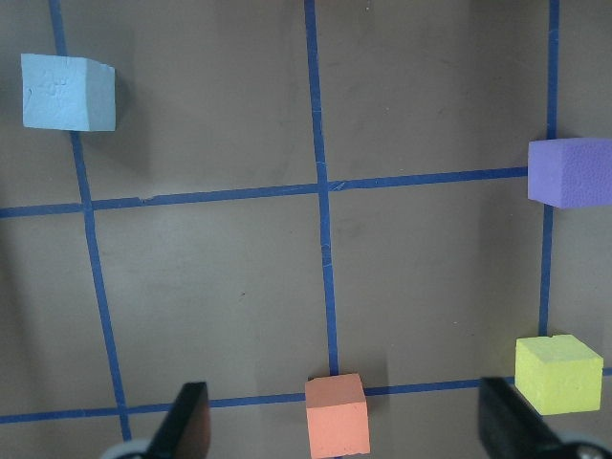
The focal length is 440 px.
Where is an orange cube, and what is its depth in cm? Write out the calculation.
Position in the image: (337, 408)
Edge pixels: (308, 419), (366, 413)
Size in the image = √((366 − 308)² + (419 − 413)²) = 58 px
Actual size ≈ 5.8 cm
Depth = focal length × actual size ÷ size in the image = 440 × 5.8 ÷ 58 = 44.0 cm
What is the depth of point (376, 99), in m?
0.440
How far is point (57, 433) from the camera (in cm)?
51.1
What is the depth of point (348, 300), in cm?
48.3
